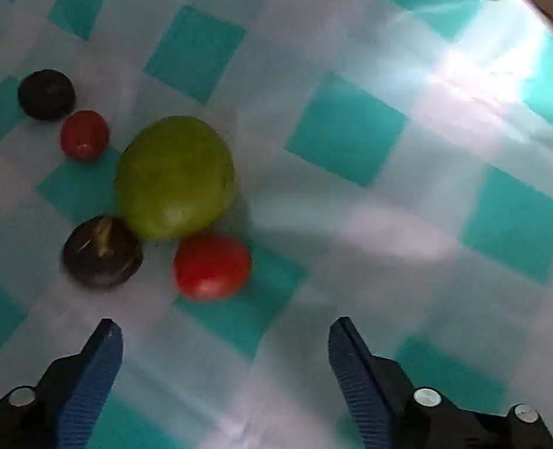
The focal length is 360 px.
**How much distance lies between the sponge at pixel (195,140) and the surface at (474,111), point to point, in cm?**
not in frame

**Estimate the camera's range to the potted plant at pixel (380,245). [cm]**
can't see any potted plant

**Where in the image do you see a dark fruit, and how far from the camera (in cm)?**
(102,254), 15.9 centimeters

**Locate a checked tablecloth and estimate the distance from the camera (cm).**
(343,137), 19.7 centimeters

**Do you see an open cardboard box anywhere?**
no

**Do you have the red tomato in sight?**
yes

